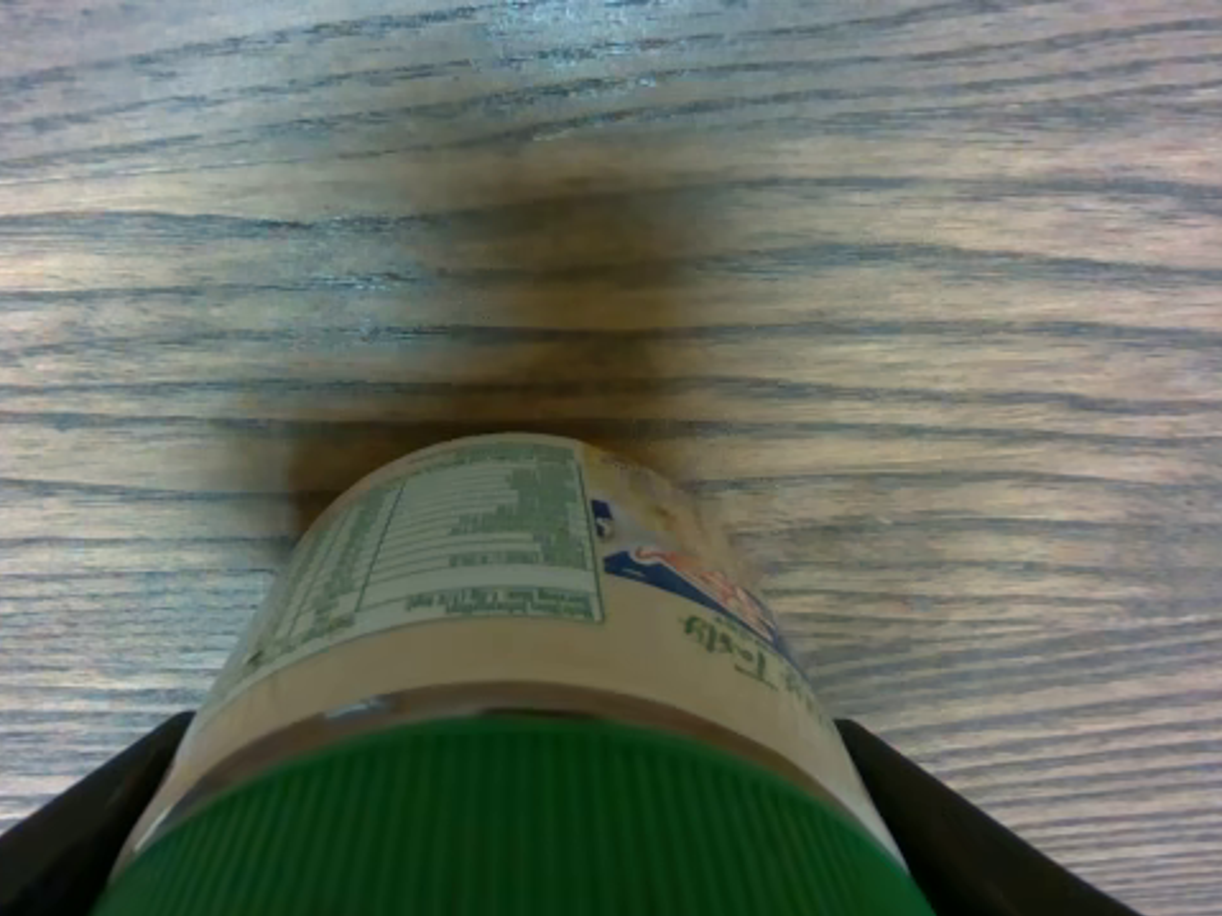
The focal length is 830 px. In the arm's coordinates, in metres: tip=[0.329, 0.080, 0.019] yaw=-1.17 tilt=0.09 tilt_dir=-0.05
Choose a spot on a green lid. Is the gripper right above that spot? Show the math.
Green lid: at (529, 817)
Going straight down, the gripper lands at: (518, 632)
Gap right in the image ≈ -0.001 m
Gap up in the image ≈ 0.023 m (measured parallel to the ground, though from here the point appears below the landing spot)
Image right, in the arm's axes = (cos(yaw), sin(yaw)) = (cos(-1.17), sin(-1.17)) = (0.390, -0.921)
Image up, in the arm's axes = (-sin(yaw), cos(yaw)) = (0.921, 0.390)
Move = gap right · image right + gap up · image up = -0.001 · (0.390, -0.921) + 0.023 · (0.921, 0.390) = (0.021, 0.010) m
Goal = tip + move = (0.329, 0.080) + (0.021, 0.010) = (0.350, 0.090) m
Distance to move = √(0.021² + 0.010²) = 0.023 m
Lined up (within 0.02 m)? 0.023 ≥ 0.02, so no
